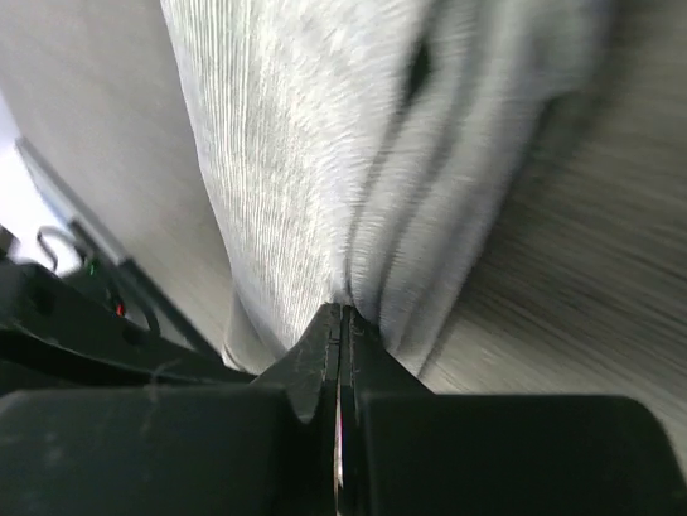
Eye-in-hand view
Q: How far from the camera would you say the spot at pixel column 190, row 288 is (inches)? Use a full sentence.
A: In camera coordinates, the spot at pixel column 190, row 288 has a depth of 12.5 inches.
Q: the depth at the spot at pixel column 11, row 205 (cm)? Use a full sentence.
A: The z-distance from the camera to the spot at pixel column 11, row 205 is 71.2 centimetres.
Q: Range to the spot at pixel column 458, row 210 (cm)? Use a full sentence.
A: From the viewpoint of this photo, the spot at pixel column 458, row 210 is 10.8 centimetres away.
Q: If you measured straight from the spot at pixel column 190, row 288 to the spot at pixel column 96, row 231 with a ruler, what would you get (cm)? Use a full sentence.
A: The distance from the spot at pixel column 190, row 288 to the spot at pixel column 96, row 231 is 23.3 centimetres.
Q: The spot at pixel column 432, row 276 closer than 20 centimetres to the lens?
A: yes
